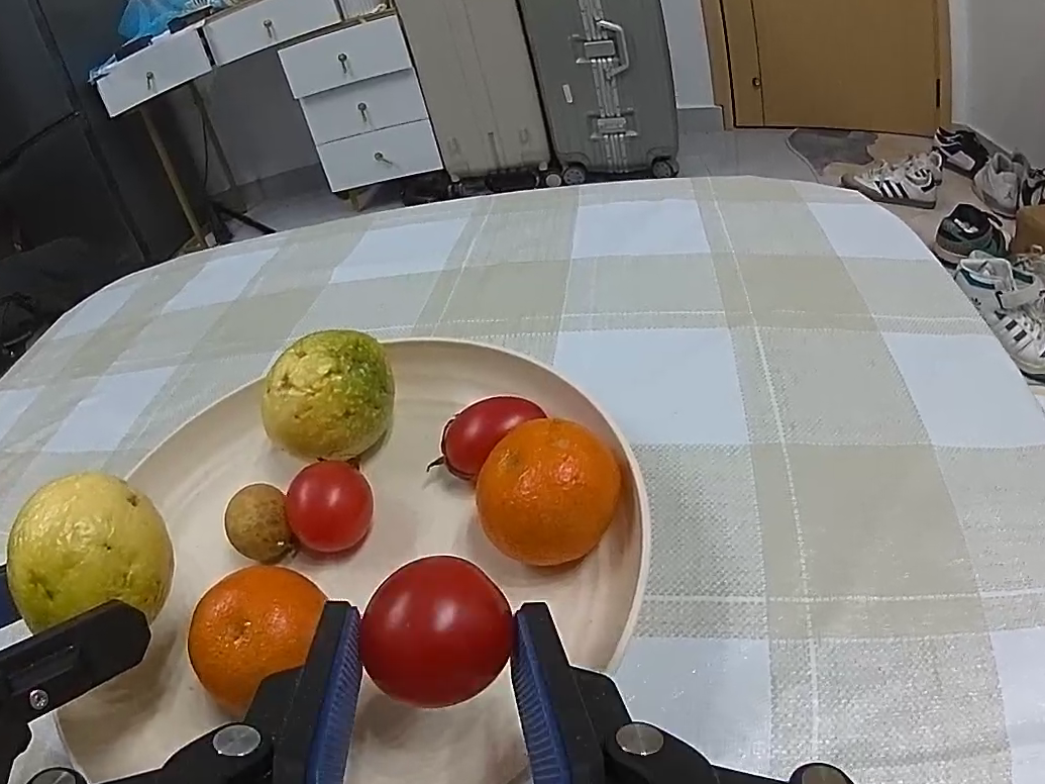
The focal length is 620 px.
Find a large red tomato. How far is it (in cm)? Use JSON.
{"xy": [436, 630], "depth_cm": 11.1}
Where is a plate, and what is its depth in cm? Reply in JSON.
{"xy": [628, 583], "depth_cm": 14.5}
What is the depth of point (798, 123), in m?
1.602
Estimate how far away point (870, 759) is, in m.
0.114
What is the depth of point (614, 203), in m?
0.358
